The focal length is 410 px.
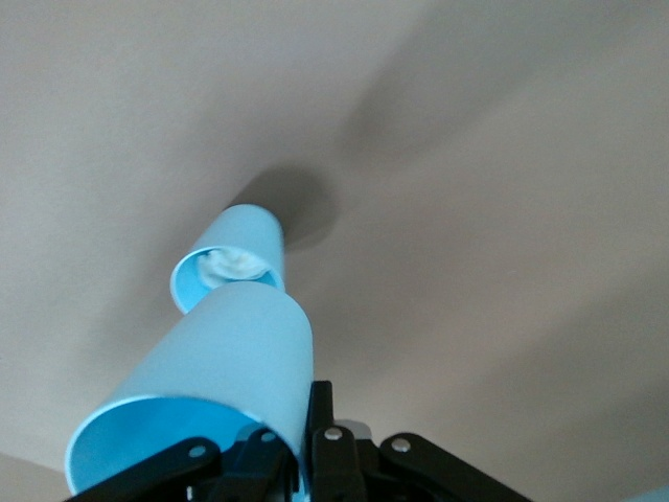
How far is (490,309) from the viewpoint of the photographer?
390mm

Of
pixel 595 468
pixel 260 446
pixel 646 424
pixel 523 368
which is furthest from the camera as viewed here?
pixel 595 468

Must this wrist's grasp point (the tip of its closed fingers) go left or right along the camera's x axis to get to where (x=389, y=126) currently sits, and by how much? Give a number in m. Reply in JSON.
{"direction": "right", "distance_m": 0.049}

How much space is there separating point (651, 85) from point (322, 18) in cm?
23.2

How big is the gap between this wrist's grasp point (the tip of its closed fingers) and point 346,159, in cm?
19.6

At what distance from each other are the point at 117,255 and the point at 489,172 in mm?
314

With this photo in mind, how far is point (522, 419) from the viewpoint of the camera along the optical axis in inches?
19.03

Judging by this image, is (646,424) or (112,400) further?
(646,424)

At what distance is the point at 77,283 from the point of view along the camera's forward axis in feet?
1.164

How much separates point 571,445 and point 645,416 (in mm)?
92

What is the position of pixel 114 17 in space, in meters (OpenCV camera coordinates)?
(-0.142, -0.150, 0.256)

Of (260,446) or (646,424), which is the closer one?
(260,446)

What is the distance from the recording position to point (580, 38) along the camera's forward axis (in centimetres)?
26.4

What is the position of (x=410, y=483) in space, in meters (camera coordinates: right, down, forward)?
(0.018, 0.058, 0.101)

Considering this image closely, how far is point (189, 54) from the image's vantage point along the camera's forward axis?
269 millimetres

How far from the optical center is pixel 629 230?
1.127ft

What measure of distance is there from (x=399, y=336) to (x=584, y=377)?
8.81 inches

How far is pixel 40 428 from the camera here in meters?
0.465

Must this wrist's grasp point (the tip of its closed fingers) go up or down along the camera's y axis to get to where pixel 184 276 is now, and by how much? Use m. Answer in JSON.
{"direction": "up", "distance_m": 0.044}

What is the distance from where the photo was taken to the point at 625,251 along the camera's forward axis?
35.6 centimetres

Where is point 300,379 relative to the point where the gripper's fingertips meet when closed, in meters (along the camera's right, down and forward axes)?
(-0.002, -0.016, -0.025)

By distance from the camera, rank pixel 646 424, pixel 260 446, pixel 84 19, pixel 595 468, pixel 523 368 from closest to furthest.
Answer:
1. pixel 260 446
2. pixel 84 19
3. pixel 523 368
4. pixel 646 424
5. pixel 595 468

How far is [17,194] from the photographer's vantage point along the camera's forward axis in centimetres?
31.2

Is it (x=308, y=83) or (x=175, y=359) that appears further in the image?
(x=308, y=83)

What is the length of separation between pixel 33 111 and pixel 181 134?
0.331ft

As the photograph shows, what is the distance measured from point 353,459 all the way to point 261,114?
9.78 inches

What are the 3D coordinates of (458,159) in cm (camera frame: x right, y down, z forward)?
(9.3, -7.1, 31.0)
